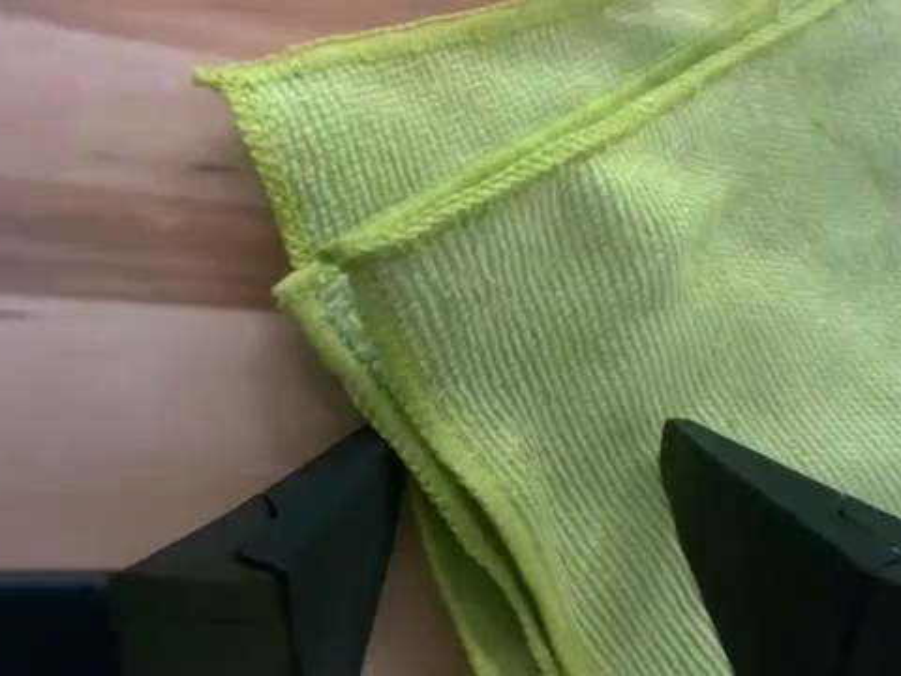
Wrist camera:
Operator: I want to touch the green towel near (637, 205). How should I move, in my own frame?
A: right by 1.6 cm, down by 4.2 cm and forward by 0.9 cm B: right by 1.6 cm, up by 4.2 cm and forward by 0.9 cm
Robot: B
